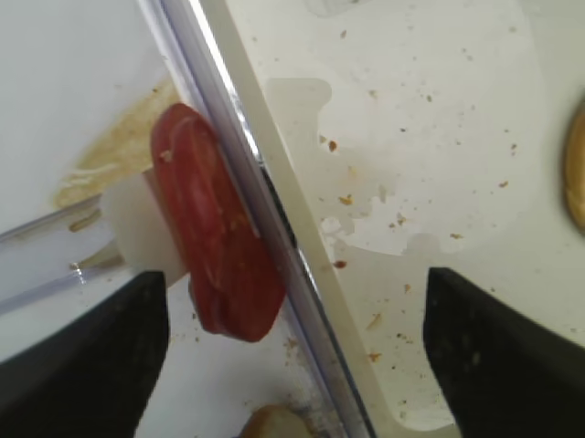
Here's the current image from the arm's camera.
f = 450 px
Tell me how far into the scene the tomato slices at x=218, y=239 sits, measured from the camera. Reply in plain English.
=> 14.7 centimetres, roughly.
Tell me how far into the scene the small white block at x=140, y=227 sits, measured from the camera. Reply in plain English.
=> 14.7 centimetres, roughly.
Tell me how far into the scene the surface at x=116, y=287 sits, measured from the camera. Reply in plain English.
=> 20.8 centimetres, roughly.
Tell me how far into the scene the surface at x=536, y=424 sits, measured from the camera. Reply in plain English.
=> 7.0 centimetres, roughly.
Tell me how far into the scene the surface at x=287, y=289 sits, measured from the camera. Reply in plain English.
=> 20.1 centimetres, roughly.
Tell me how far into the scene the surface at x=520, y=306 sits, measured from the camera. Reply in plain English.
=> 20.9 centimetres, roughly.
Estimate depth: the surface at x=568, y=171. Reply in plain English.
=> Approximately 19.0 centimetres.
